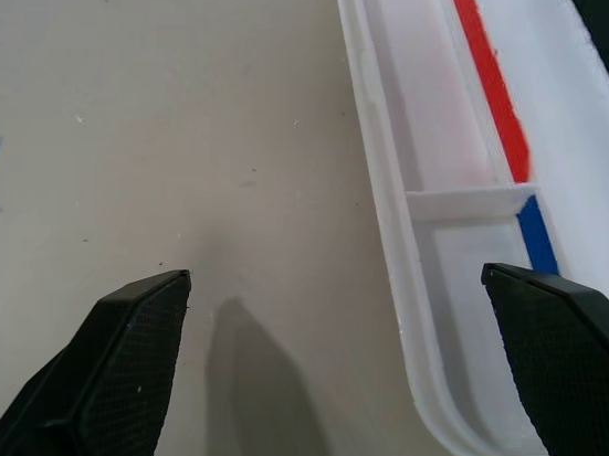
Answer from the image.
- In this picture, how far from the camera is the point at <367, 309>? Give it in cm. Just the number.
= 11.1
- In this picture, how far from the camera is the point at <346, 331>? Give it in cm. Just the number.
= 10.9
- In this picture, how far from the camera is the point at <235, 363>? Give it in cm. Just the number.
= 10.6
